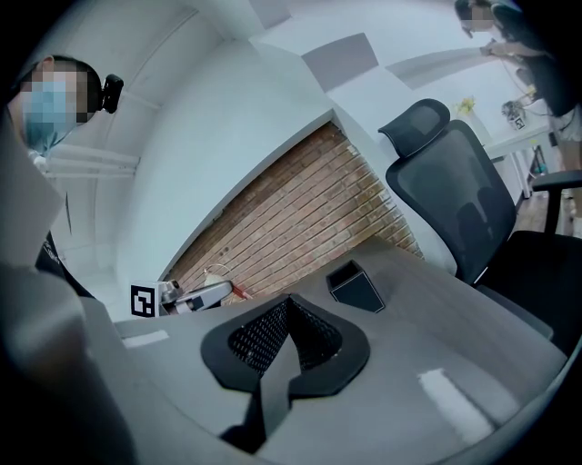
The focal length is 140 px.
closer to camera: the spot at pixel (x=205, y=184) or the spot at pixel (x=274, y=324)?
The spot at pixel (x=274, y=324).
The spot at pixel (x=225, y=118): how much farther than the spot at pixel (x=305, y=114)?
11.2 cm.
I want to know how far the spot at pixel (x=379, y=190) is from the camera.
65.9 cm.
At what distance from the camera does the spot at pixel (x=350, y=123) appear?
52.9 cm.
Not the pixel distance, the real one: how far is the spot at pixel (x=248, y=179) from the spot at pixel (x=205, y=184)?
30.2 cm.
